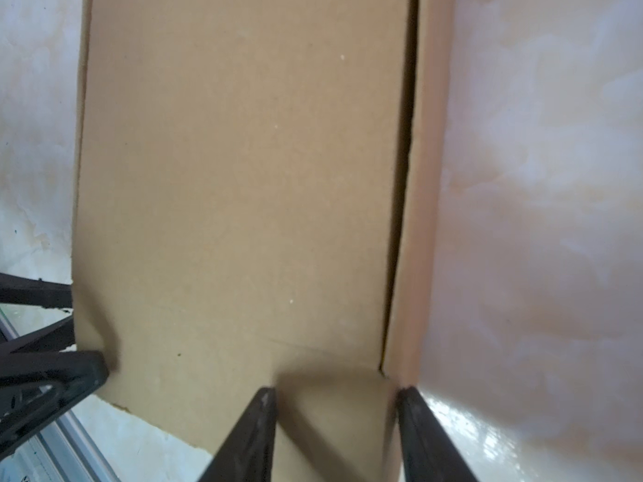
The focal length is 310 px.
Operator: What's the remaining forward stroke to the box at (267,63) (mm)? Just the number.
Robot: 45
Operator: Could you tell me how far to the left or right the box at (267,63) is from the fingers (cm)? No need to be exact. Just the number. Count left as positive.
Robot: 2
